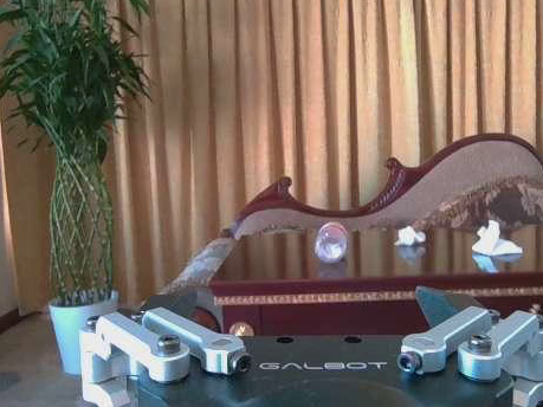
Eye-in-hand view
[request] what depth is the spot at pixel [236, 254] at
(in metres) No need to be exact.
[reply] 1.0
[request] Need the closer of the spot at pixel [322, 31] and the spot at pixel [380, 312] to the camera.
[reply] spot at pixel [380, 312]
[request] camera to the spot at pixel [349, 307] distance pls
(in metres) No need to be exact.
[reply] 0.8
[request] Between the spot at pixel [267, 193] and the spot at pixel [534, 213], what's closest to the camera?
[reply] spot at pixel [534, 213]
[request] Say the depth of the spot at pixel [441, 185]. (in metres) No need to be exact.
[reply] 2.3
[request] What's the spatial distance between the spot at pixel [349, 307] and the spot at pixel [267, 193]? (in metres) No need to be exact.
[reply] 1.6
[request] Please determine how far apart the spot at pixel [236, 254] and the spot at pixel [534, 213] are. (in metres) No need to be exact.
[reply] 1.6
